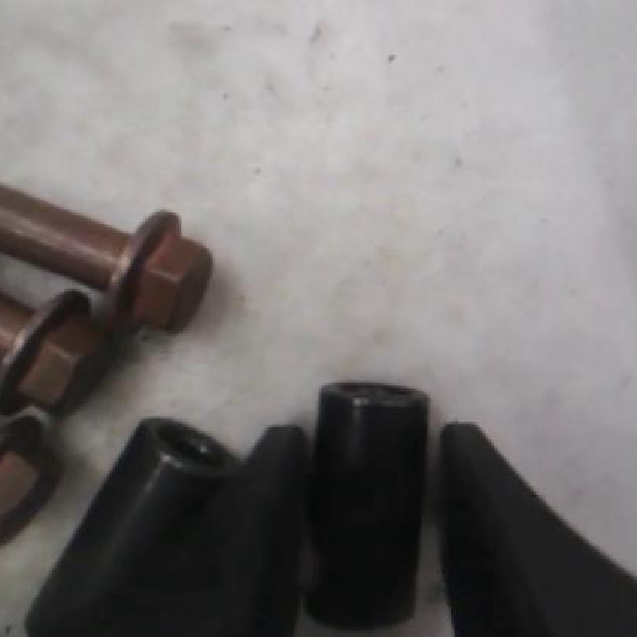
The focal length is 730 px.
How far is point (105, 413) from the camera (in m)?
0.121
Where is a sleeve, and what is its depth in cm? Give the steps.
Position in the image: (369, 524)
Opposite edges: (360, 628), (372, 383)
Apparent size = sqrt((372 - 360)^2 + (628 - 383)^2) = 245 px
Physical size ≈ 3.6 cm
Depth = focal length * physical size / apparent size = 730 * 3.6 / 245 = 10.7 cm
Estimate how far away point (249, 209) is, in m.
0.122
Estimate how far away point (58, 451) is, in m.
0.120
